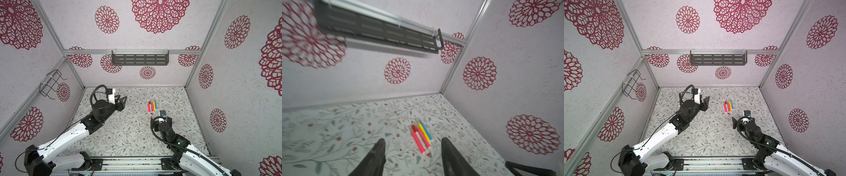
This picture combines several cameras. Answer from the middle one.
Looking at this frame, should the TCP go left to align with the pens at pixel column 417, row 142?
no
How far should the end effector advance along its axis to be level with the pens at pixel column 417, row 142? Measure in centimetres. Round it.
24 cm
